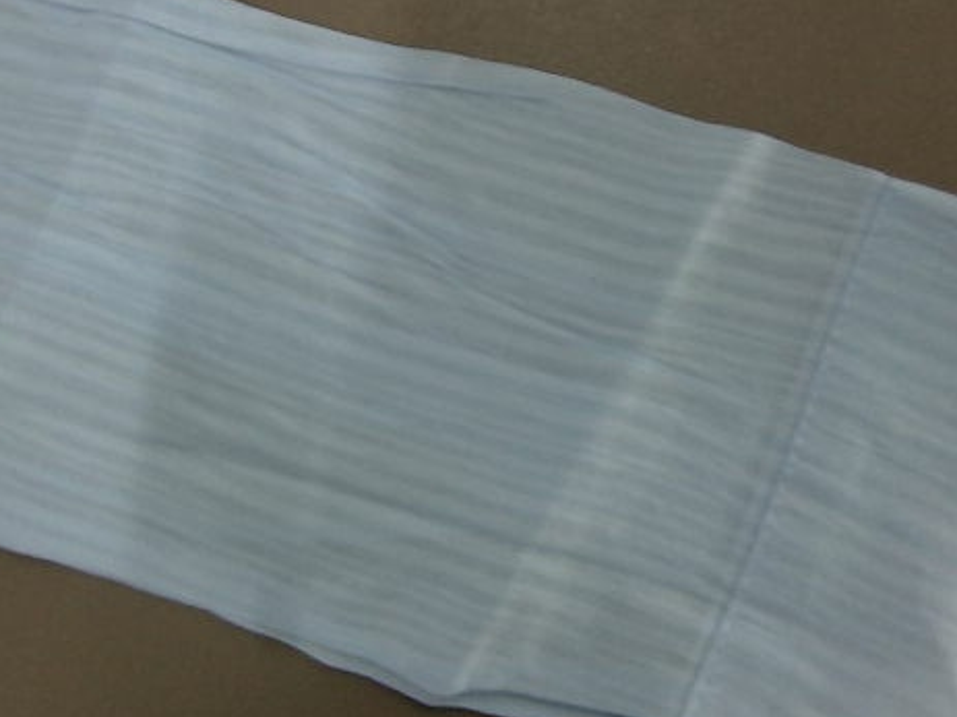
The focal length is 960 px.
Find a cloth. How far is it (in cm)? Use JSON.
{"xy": [557, 401], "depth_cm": 18.6}
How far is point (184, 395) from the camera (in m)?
0.19
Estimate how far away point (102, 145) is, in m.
0.20
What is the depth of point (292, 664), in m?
0.18
